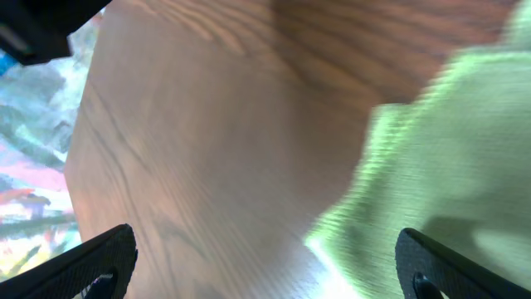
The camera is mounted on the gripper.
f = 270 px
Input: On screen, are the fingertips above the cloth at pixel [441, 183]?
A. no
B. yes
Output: A.
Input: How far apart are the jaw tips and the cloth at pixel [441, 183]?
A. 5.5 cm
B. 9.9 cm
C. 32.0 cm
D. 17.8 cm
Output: B.
